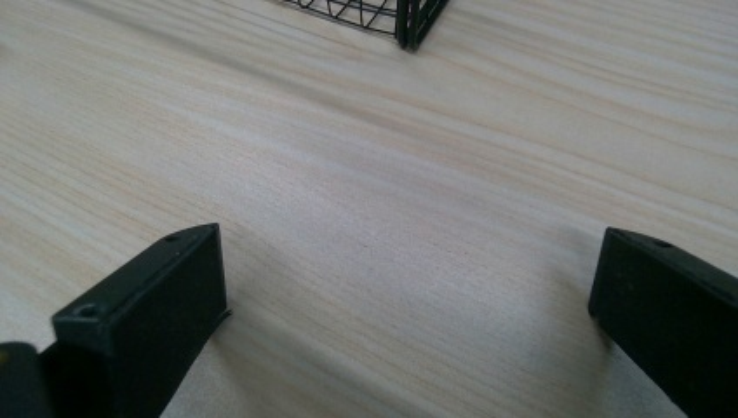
Less than 200 mm from the camera: is that where the surface at (389, 347) is? True or false?

True

If I'm looking through this camera, how far away is the surface at (510, 195) (millimetres)?

111 mm

Depth ordering question: the surface at (199, 21) in front of the surface at (543, 216) relative to the camera? True or false?

False

So which is further, the surface at (25, 103) or the surface at (389, 319)?

The surface at (25, 103)

Depth estimate for the surface at (552, 32), please. I need it in millimetres.

141 mm

Based on this photo, what's the distance between the surface at (199, 21) and the surface at (510, 195) (millimetres)?

133 mm

Measure the surface at (389, 347) to the surface at (389, 319), straight line. I need it in millimetres.

7 mm

